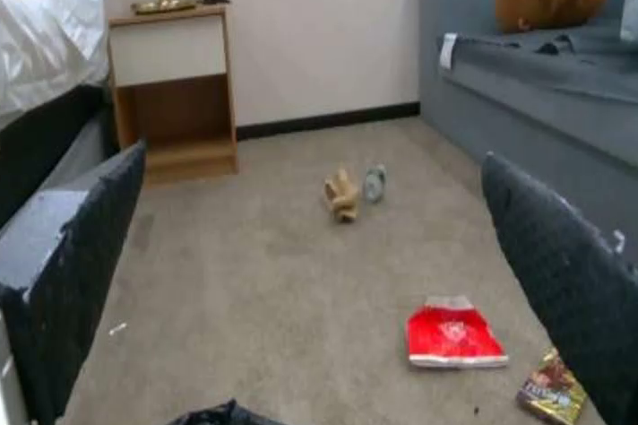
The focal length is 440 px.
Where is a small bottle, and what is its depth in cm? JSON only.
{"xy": [375, 183], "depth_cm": 130.3}
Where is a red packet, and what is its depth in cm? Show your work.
Location: (453, 338)
Edge pixels: (405, 334), (492, 332)
Size in pixels = √((492 - 405)² + (334 - 332)²) = 87 px
True size ≈ 15.8 cm
Distance = focal length × true size / size in pixels = 440 × 15.8 / 87 = 79.9 cm
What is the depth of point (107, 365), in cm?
84.0
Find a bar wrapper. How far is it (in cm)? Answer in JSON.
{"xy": [553, 391], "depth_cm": 68.9}
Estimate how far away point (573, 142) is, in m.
1.007
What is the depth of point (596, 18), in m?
1.521
